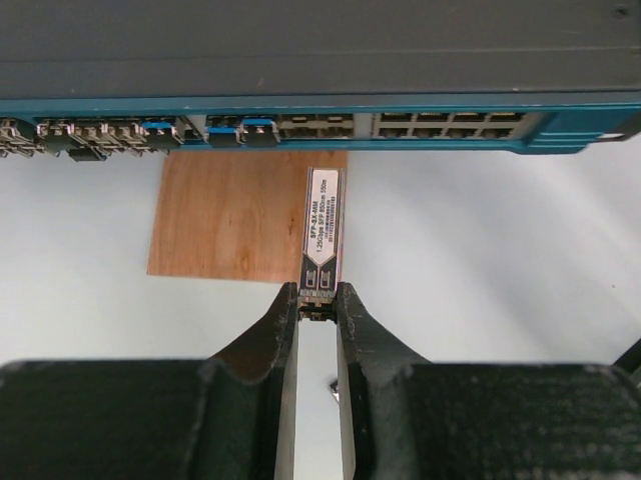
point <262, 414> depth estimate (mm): 50
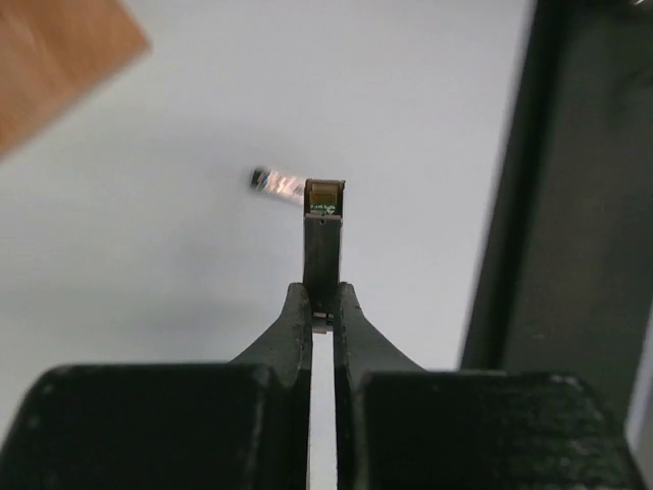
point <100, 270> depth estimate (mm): 253
